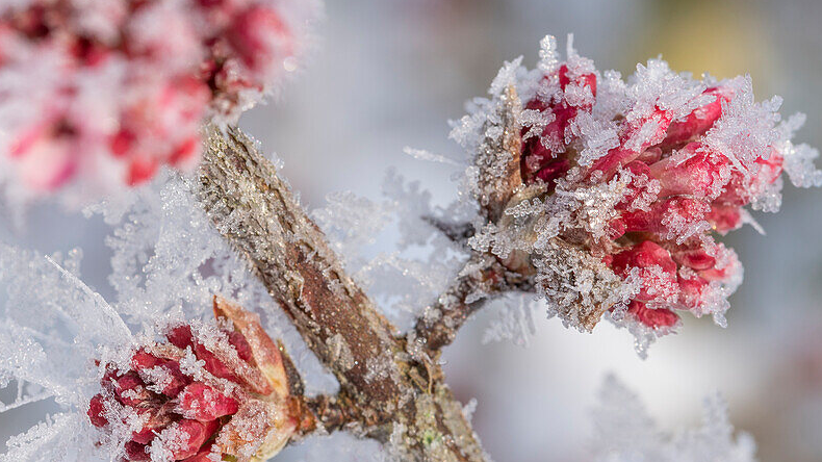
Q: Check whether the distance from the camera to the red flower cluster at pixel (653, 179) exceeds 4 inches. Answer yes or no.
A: no
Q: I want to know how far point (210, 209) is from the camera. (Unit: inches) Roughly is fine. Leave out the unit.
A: 2
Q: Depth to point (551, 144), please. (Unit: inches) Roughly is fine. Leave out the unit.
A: 2
